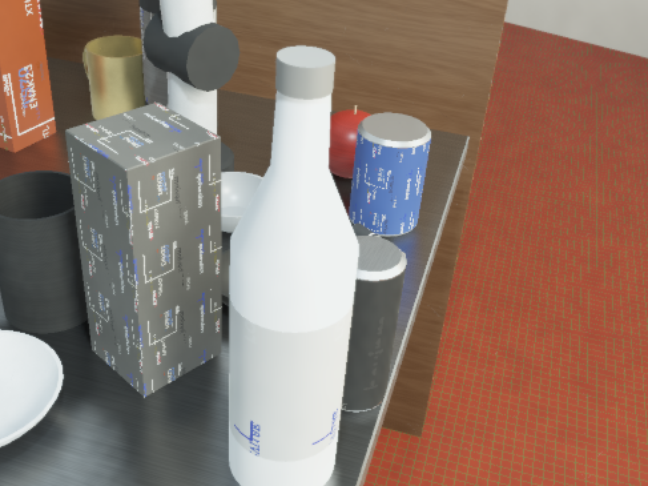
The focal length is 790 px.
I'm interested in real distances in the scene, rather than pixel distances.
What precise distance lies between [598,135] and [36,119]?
7.304 ft

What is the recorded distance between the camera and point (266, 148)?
965 mm

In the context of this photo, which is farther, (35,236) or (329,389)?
(35,236)

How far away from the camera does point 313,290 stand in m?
0.44

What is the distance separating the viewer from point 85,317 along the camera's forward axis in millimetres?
675

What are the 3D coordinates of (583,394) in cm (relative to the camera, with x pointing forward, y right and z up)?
(164.4, 54.3, -31.7)

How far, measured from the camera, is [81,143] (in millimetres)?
526

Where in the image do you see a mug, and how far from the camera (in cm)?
(115, 75), 95.1 cm

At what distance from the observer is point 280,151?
1.373 ft

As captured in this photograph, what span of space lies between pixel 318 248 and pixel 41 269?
0.961ft

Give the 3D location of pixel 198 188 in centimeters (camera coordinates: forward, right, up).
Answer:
(55.0, -8.7, 3.8)

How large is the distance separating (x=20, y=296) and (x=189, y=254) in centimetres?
16.6

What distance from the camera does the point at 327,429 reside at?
517 mm

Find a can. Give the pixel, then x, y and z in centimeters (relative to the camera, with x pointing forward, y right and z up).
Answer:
[389,173], at (77.4, 6.4, 6.8)

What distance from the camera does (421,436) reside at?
1.52m

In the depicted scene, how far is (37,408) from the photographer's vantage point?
57.7 cm

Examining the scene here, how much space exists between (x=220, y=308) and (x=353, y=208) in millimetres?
242
